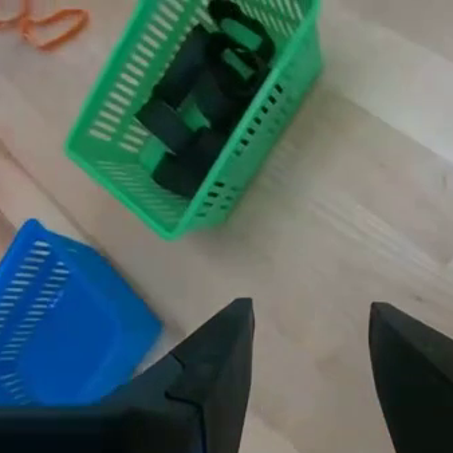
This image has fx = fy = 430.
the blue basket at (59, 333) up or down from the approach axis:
down
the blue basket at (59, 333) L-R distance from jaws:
left by 18 cm
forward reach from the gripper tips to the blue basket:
20 cm
